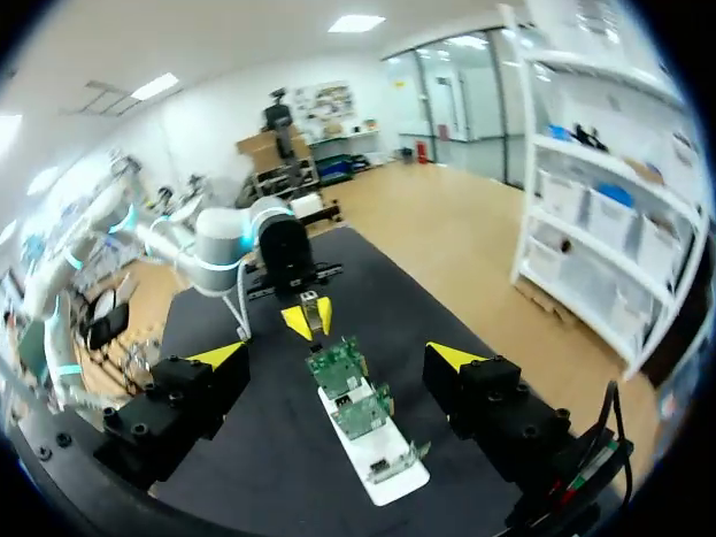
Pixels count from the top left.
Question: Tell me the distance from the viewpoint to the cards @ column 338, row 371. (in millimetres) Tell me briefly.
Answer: Seen from the camera, the cards @ column 338, row 371 lies at a depth of 294 mm.

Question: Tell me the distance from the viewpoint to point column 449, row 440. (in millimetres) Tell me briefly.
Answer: Seen from the camera, point column 449, row 440 lies at a depth of 263 mm.

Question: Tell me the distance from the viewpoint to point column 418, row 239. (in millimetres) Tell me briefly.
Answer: Seen from the camera, point column 418, row 239 lies at a depth of 2101 mm.

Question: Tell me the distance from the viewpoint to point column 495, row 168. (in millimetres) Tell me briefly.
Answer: Seen from the camera, point column 495, row 168 lies at a depth of 2989 mm.

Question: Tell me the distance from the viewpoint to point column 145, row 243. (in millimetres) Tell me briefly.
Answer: Seen from the camera, point column 145, row 243 lies at a depth of 389 mm.

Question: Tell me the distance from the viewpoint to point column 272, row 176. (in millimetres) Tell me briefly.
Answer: Seen from the camera, point column 272, row 176 lies at a depth of 3003 mm.

